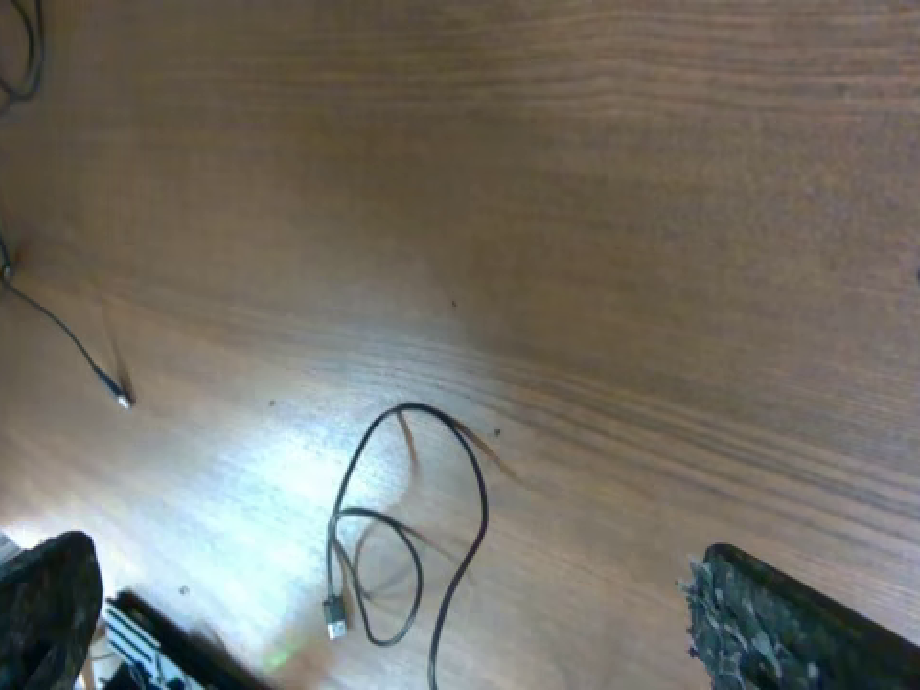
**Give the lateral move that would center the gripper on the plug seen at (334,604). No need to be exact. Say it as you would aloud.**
left: two inches

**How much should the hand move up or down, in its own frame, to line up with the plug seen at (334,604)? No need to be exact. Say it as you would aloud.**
down: twelve inches

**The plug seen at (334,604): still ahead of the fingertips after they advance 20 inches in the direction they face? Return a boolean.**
false

